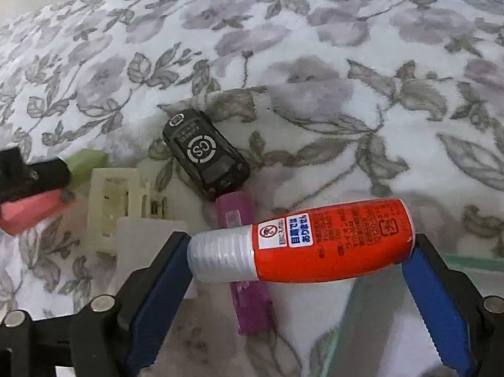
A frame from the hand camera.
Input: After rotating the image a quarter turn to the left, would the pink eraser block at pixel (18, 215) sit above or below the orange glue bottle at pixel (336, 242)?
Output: below
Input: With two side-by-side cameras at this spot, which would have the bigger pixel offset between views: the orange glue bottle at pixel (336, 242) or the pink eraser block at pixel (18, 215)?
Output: the orange glue bottle
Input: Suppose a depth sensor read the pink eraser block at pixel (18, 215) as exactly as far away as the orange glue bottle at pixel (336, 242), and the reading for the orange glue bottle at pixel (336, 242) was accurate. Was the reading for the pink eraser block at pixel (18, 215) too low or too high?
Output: too low
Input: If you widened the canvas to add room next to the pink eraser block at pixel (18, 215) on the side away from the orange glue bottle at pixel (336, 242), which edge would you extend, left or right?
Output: left
